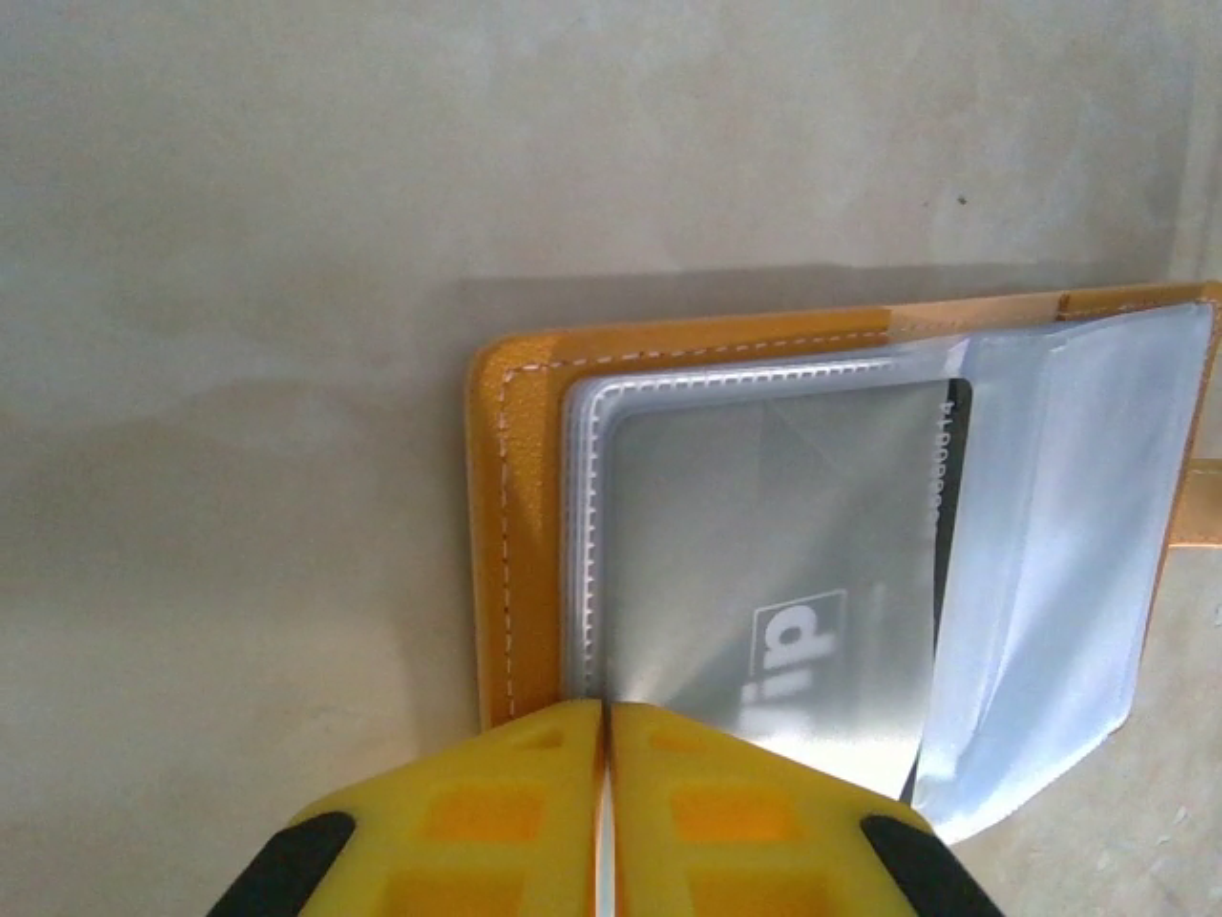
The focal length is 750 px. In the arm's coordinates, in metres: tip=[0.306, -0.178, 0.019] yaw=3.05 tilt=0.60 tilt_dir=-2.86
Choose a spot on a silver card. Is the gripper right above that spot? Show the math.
Silver card: pixel (762, 553)
Where the gripper would land: (577, 713)
Error right in the picture ~ 0.020 m
Error up in the picture ~ 0.022 m
Picture right, in the arm's axes = (cos(yaw), sin(yaw)) = (cos(3.05), sin(3.05)) = (-0.996, 0.091)
Picture up, in the arm's axes = (-sin(yaw), cos(yaw)) = (-0.091, -0.996)
Move = error right * picture right + error up * picture up = 0.020 * (-0.996, 0.091) + 0.022 * (-0.091, -0.996) = (-0.022, -0.020) m
Target = tip + move = (0.306, -0.178) + (-0.022, -0.020) = (0.284, -0.198) m
Distance to move = sqrt((-0.022)**2 + (-0.020)**2) = 0.030 m
Lined up (within 0.02 m)? 0.030 >= 0.02, so no
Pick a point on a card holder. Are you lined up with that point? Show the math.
Card holder: pixel (499, 572)
Where the gripper would land: (577, 713)
Error right in the picture ~ -0.012 m
Error up in the picture ~ 0.024 m
Picture right, in the arm's axes = (cos(yaw), sin(yaw)) = (cos(3.05), sin(3.05)) = (-0.996, 0.091)
Picture up, in the arm's axes = (-sin(yaw), cos(yaw)) = (-0.091, -0.996)
Move = error right * picture right + error up * picture up = -0.012 * (-0.996, 0.091) + 0.024 * (-0.091, -0.996) = (0.010, -0.025) m
Target = tip + move = (0.306, -0.178) + (0.010, -0.025) = (0.316, -0.203) m
Distance to move = sqrt(0.010**2 + (-0.025)**2) = 0.027 m
Lined up (within 0.02 m)? 0.027 >= 0.02, so no
